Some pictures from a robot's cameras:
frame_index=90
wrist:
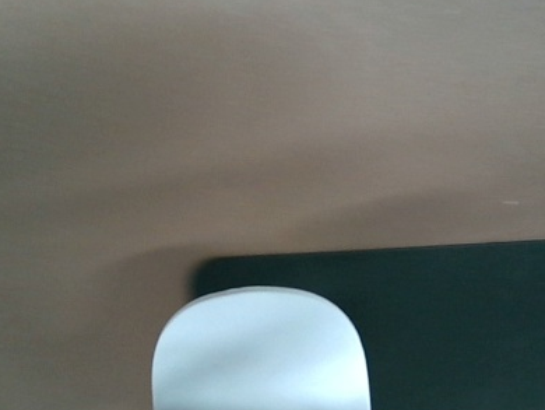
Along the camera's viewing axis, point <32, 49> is 17.3 cm out.
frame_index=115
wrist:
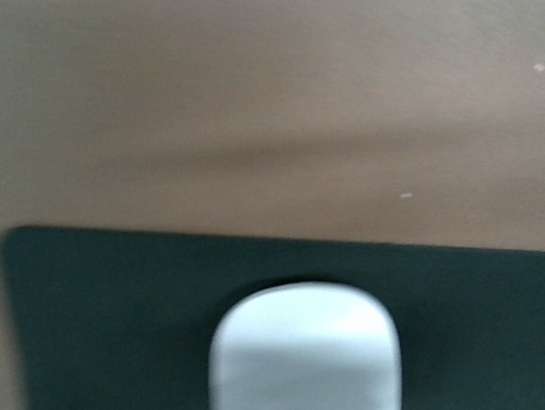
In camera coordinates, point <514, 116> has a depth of 15.3 cm.
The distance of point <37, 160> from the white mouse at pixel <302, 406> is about 10.9 cm.
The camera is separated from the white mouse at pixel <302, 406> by 17.0 cm.
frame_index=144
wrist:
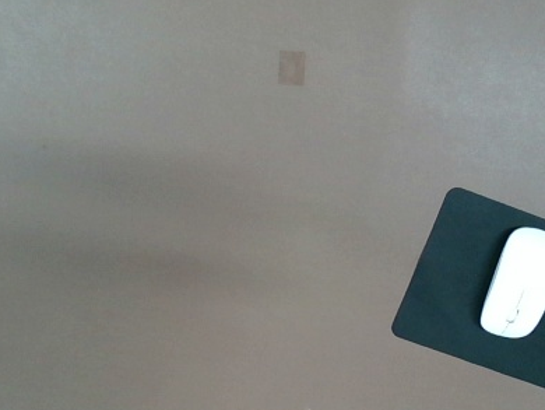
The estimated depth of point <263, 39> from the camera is 51.2 cm.
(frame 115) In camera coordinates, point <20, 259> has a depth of 16.7 cm.
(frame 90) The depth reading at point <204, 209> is 19.4 cm.
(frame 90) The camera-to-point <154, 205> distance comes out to 19.2 cm.
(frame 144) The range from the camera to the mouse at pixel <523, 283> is 50.2 cm.
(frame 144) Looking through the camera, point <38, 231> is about 56.0 cm away.
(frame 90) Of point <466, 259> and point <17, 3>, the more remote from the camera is point <466, 259>.
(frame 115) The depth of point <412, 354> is 18.2 cm.
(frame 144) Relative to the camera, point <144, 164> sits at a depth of 53.9 cm.
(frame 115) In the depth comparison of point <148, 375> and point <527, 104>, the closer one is point <527, 104>.
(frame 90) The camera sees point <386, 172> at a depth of 19.5 cm.
